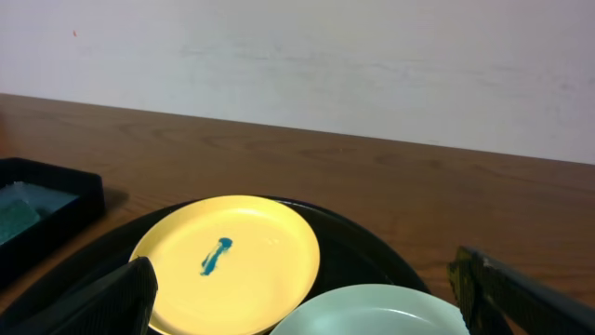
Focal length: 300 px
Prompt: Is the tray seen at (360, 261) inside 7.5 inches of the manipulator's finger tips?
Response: Nope.

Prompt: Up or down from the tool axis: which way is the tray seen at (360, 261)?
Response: Go down.

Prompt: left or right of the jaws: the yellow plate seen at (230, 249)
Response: Pretty sure it's left.

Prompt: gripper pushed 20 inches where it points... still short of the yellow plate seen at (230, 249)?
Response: Nope.

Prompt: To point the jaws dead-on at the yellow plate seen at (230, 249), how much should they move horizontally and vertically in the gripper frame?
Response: Shift 2.8 inches left and 5.9 inches down.

